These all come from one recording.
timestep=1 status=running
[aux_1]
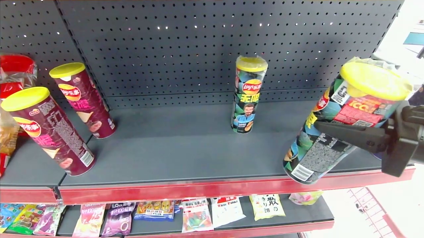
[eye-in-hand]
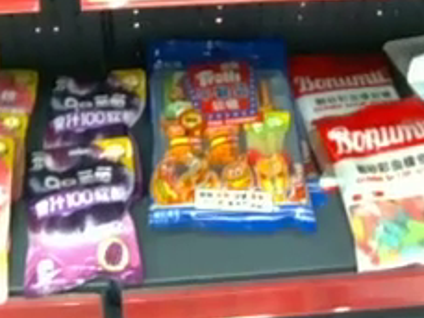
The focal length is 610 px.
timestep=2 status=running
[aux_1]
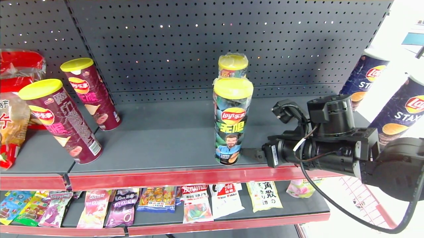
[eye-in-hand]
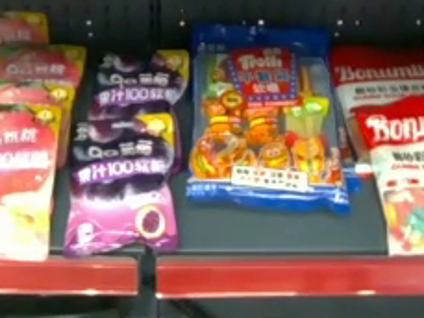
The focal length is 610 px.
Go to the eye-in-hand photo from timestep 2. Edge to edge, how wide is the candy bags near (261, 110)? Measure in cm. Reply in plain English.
Roughly 15.4 cm.
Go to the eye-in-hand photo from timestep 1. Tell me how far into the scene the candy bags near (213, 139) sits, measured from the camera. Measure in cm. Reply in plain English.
Around 63.1 cm.
